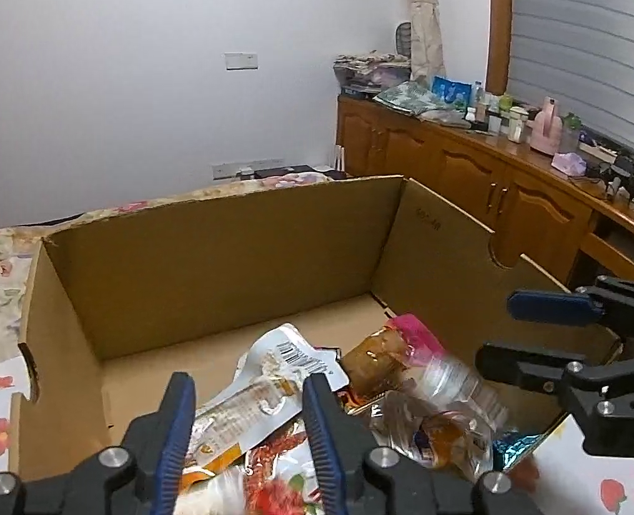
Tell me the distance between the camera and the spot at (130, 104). 1.59 meters
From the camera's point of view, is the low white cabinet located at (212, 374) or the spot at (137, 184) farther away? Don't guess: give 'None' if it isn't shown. None
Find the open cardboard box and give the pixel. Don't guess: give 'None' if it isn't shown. (228, 245)
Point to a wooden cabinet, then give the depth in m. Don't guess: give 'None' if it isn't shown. (471, 165), 1.44 meters
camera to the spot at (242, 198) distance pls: 0.27 meters
